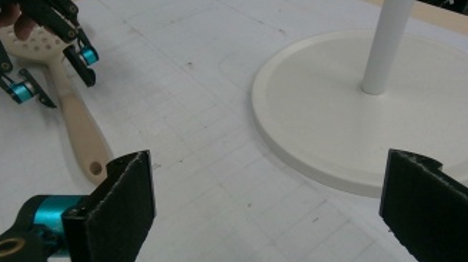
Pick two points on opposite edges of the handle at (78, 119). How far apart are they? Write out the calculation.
Real span: about 2.3 cm
Edge pixels: (66, 125), (91, 114)
Span in the image = sqrt((91 - 66)^2 + (125 - 114)^2) = 27 px
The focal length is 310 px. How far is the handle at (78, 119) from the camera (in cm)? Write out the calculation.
Depth = focal length * real span / span in the image = 310 * 2.3 / 27 = 26.4 cm
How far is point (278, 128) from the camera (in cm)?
24.2
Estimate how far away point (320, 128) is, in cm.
23.8
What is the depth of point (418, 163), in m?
0.087
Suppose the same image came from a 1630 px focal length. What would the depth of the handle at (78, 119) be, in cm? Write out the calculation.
Depth = focal length * real span / span in the image = 1630 * 2.3 / 27 = 138.9 cm
